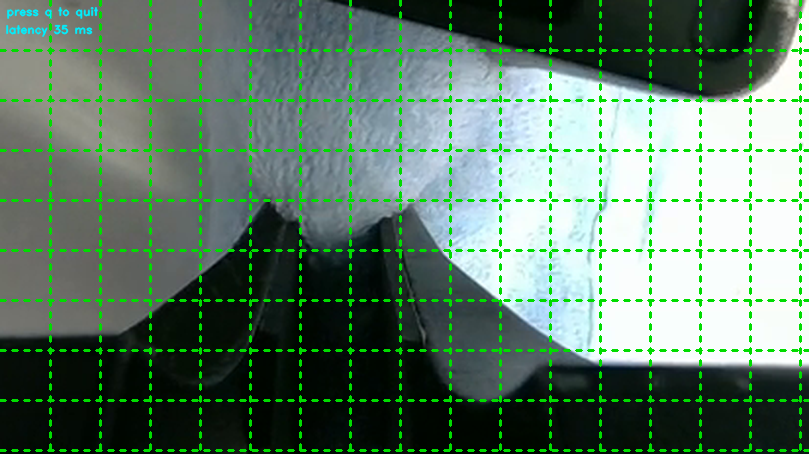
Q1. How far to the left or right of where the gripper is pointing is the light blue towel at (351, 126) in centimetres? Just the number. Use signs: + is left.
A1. -0.2

